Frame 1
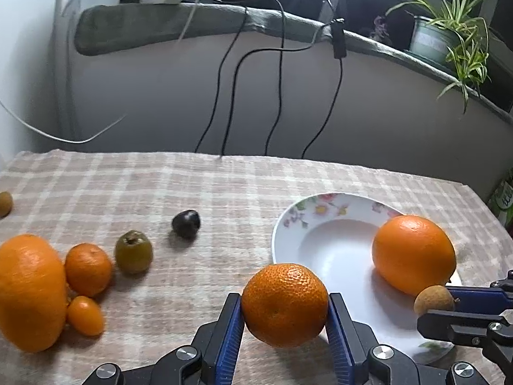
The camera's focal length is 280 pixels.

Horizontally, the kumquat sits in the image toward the left.
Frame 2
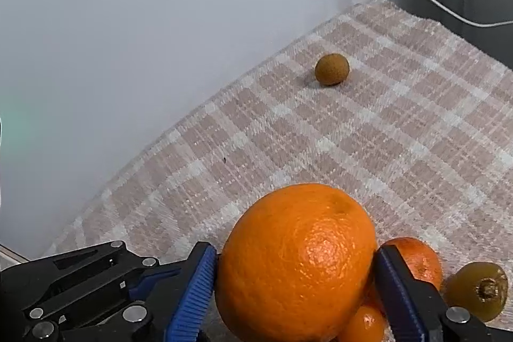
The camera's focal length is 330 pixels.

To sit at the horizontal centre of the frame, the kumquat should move left.
